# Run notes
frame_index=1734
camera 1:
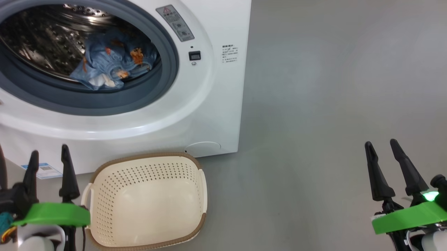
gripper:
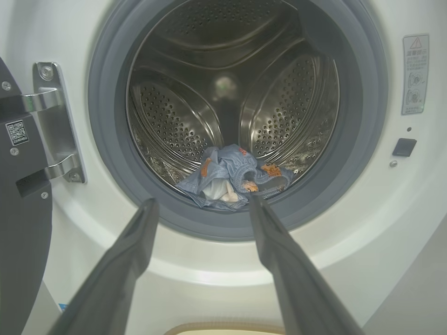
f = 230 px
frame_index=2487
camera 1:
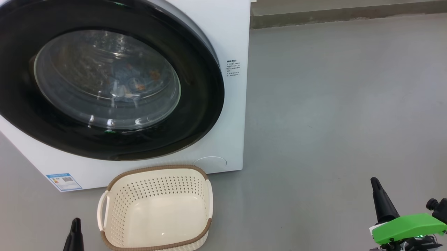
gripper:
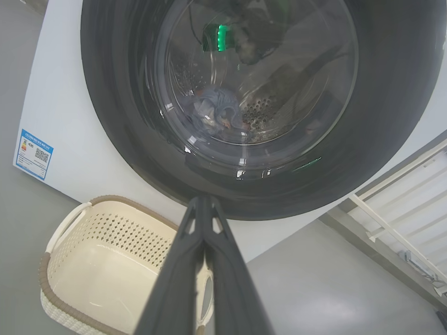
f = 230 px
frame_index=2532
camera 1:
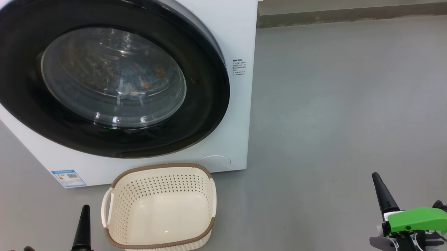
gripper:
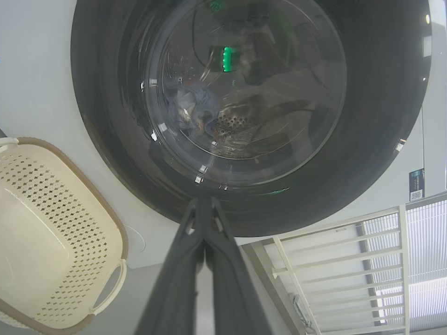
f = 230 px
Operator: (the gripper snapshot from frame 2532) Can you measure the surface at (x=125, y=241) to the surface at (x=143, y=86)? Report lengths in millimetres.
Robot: 312 mm
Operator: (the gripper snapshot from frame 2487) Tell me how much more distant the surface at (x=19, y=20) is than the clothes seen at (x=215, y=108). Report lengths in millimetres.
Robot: 437 mm
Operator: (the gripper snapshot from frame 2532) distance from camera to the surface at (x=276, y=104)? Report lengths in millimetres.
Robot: 368 mm
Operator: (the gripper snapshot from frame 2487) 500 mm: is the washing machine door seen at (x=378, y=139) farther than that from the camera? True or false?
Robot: false
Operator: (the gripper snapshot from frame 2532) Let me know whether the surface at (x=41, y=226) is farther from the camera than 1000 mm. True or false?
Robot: false
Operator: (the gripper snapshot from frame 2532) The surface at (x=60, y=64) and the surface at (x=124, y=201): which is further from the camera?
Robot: the surface at (x=124, y=201)
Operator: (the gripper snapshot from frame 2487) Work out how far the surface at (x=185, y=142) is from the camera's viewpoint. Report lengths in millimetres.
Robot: 409 mm
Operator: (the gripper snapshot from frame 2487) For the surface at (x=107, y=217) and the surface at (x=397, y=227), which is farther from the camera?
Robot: the surface at (x=397, y=227)
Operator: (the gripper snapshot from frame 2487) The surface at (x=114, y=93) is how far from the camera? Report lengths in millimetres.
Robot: 338 mm
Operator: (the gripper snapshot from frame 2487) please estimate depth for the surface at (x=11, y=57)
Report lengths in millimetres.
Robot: 720 mm
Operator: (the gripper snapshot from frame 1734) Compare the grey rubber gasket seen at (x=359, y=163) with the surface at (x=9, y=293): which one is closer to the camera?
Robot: the surface at (x=9, y=293)
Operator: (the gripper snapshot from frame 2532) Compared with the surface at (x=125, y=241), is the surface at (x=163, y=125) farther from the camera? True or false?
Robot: false
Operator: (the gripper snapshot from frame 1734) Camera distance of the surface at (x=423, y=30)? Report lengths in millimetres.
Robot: 223 mm
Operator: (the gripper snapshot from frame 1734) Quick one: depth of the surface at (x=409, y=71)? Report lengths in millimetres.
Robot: 240 mm
